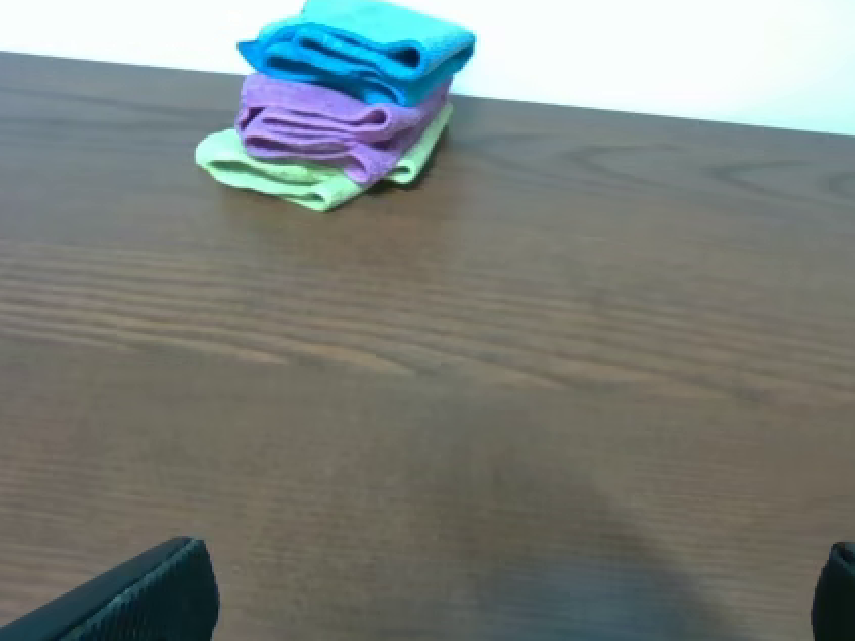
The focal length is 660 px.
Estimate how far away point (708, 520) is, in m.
0.278
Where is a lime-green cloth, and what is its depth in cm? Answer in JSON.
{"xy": [306, 182], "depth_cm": 42.2}
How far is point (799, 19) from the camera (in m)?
0.553
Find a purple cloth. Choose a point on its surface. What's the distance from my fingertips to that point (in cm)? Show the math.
Where the fingertips would meet: at (503, 575), depth ≈ 9.5 cm
Purple cloth: at (300, 122), depth ≈ 41.0 cm
Forward = object depth - fingertip depth = 41.0 - 9.5 = 31.5 cm
Right of the fingertips ≈ -13.0 cm
Down from the fingertips ≈ -17.2 cm
Straight-line distance = √(forward² + right² + down²) = √(31.5² + (-13.0)² + (-17.2)²) = 38.2 cm
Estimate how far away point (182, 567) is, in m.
0.088
